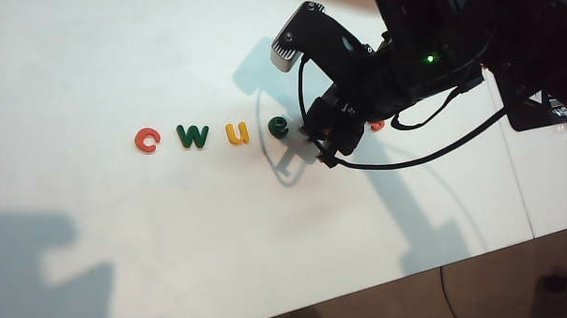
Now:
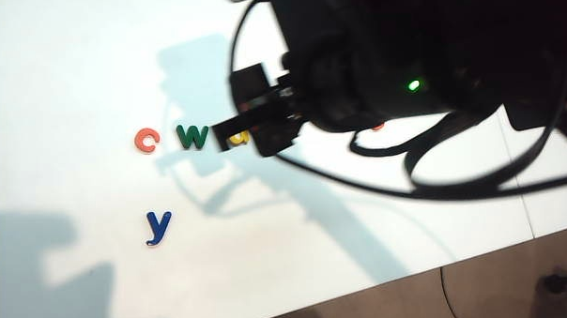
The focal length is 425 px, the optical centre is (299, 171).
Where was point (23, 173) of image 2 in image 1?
[23, 172]
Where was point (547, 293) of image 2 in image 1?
[547, 293]
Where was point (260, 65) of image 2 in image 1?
moved
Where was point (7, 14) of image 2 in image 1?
[7, 13]
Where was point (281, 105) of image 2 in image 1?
moved
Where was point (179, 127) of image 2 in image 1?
[179, 126]
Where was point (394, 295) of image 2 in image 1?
[394, 294]
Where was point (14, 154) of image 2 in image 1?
[14, 153]
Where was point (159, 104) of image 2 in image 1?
[159, 103]
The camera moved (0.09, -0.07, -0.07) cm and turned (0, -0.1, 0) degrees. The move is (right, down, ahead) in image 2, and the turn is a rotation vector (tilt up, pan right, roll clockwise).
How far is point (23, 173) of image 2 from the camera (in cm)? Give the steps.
Match in image 1: (23, 172)
Lens distortion: small
Corrected for the turn = (23, 172) rotated by (0, 0.1, 0) degrees = (24, 172)
Shift in x = 24 − 23 = 1 px, too small to triangulate
Depth ≈ 38.0 cm
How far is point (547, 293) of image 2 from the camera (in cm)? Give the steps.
Match in image 1: (547, 293)
Lens distortion: small
Corrected for the turn = (547, 293) rotated by (0, 0.1, 0) degrees = (548, 293)
Shift in x = 548 − 547 = 1 px, too small to triangulate
Depth ≈ 168.3 cm
